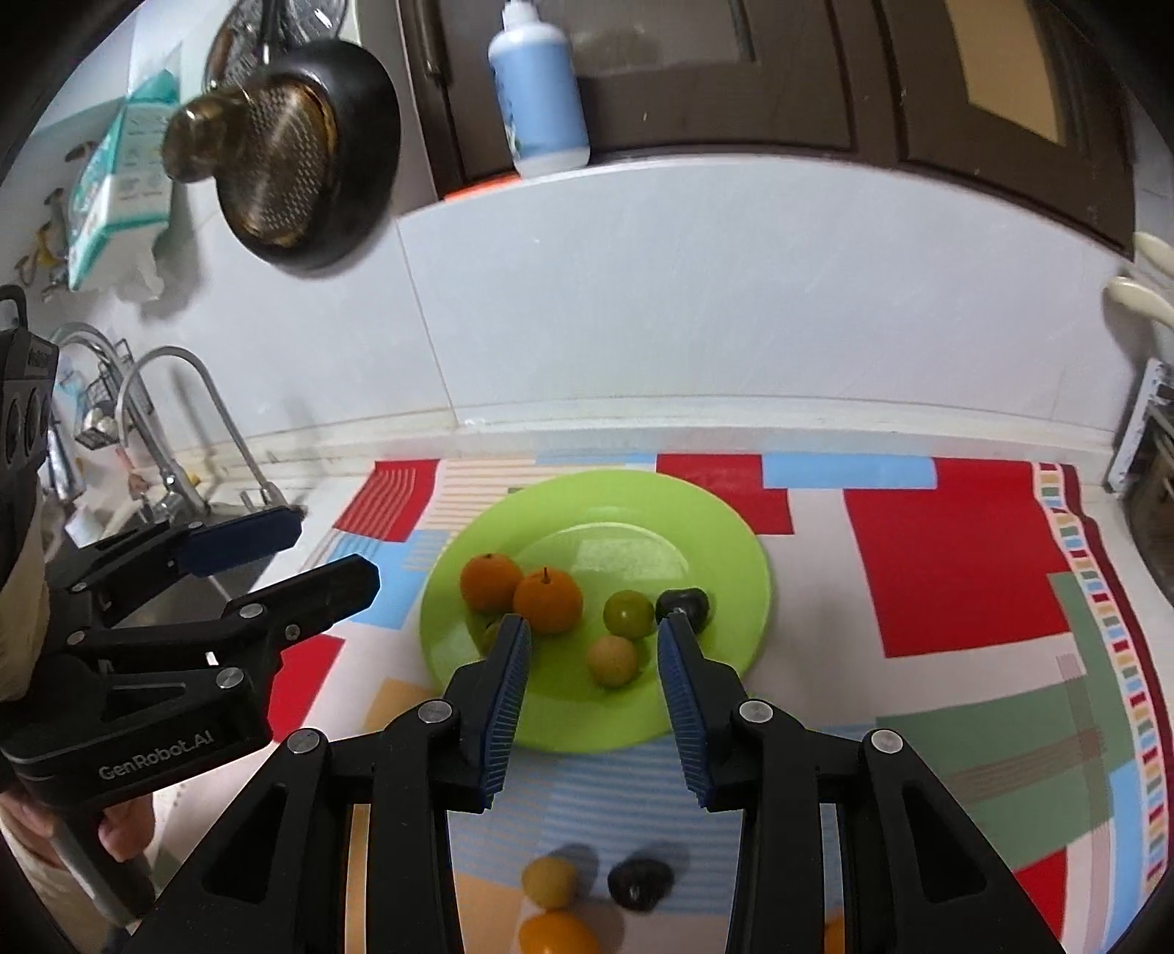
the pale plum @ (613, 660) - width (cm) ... 3
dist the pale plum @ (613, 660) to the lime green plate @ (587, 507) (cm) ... 14
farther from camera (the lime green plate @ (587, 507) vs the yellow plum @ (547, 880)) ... lime green plate
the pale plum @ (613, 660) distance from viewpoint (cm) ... 22
